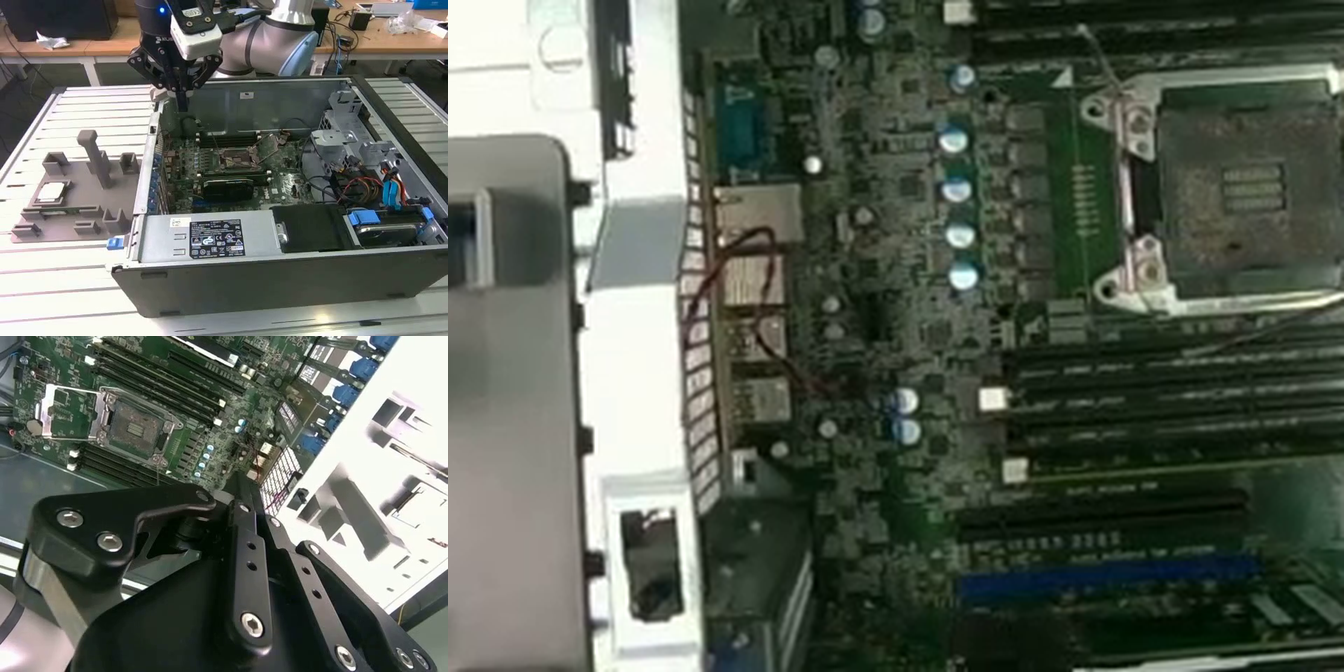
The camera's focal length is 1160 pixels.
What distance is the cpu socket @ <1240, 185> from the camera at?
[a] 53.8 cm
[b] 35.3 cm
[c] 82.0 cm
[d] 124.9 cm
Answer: b
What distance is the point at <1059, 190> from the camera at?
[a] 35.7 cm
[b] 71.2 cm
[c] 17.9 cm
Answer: a
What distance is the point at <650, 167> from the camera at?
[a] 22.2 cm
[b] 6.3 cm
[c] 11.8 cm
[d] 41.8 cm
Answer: a
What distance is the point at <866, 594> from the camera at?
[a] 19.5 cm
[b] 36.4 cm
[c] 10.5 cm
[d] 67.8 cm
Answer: b
